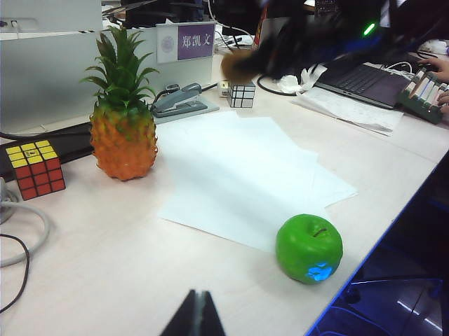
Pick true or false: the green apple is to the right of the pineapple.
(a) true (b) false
(a) true
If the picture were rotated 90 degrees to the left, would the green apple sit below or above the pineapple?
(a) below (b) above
(b) above
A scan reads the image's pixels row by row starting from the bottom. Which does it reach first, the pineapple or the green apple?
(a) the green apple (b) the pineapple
(a) the green apple
